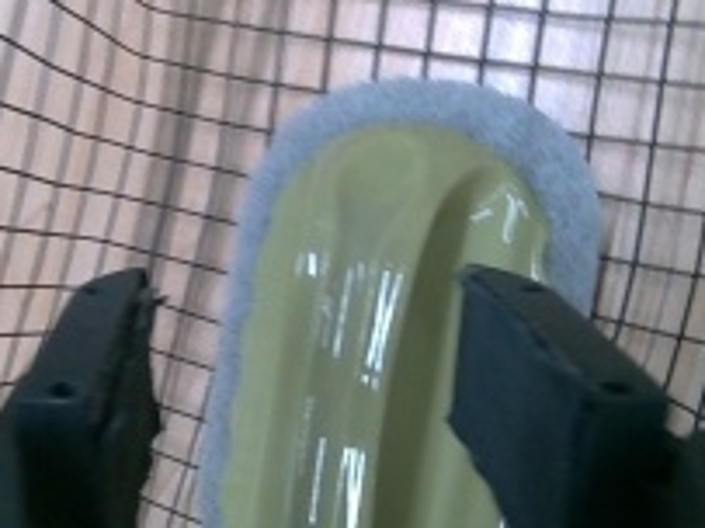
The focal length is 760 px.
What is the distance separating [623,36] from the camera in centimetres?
17.7

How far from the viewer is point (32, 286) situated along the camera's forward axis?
21.0cm

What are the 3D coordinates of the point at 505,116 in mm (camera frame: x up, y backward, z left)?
(29, -156, -29)

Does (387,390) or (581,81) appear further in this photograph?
(581,81)

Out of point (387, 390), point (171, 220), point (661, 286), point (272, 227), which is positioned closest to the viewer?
point (387, 390)

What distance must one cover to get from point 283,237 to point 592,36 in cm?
8.7

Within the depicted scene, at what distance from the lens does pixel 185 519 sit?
195mm

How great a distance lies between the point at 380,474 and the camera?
12.7 centimetres

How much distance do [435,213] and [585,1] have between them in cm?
7.9

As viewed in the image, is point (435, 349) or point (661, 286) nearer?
point (435, 349)

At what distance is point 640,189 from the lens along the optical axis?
0.174 meters

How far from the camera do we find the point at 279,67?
0.645ft

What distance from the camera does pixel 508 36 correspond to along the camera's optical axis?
0.184 metres

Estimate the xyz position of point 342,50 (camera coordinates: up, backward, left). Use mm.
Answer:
(54, -193, 3)

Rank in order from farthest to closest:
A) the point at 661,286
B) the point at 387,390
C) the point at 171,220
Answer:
the point at 171,220, the point at 661,286, the point at 387,390

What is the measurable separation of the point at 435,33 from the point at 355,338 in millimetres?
90

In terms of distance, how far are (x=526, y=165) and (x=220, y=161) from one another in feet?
0.274

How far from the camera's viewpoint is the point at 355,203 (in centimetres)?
13.7

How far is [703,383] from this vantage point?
17.1 cm

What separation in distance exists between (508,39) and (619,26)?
0.076 feet

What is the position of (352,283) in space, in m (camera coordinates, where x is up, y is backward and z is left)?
(-0.003, -0.133, 0.000)

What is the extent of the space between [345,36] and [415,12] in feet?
0.058

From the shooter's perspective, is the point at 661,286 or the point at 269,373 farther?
the point at 661,286
